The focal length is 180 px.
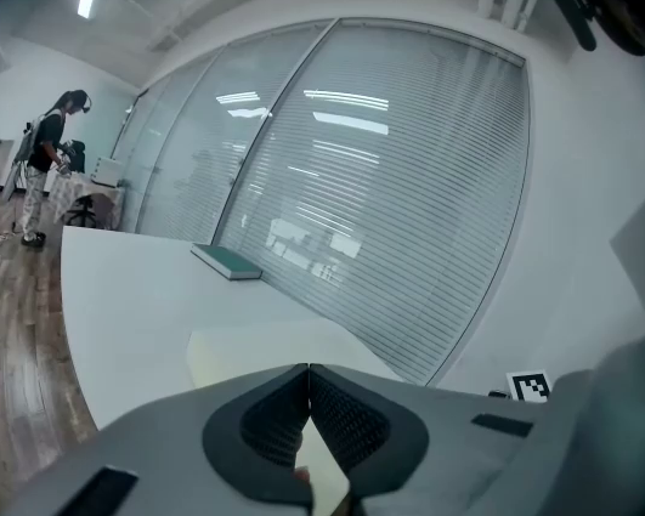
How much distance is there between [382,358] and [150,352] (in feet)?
2.04

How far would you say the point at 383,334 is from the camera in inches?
22.18

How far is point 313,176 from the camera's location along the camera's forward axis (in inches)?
26.25

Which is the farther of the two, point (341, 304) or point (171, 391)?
point (341, 304)

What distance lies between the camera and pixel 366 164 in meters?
0.61

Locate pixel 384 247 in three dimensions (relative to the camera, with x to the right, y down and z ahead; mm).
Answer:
(199, -37, 580)

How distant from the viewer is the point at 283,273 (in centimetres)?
68.1

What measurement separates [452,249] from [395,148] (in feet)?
1.27

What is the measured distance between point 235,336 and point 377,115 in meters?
0.83

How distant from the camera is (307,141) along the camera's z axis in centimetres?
68.4

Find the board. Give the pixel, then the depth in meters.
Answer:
(249, 353), 0.206 meters

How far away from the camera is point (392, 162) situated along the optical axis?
0.58m

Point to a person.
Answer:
(43, 165)

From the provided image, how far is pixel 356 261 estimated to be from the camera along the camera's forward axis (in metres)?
0.60

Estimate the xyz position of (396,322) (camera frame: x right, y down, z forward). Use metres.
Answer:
(0.243, 0.205, 0.553)

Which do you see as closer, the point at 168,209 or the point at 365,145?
the point at 365,145

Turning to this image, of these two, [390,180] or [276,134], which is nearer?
[390,180]

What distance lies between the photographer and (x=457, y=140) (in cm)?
51.7

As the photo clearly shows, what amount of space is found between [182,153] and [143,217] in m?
0.65
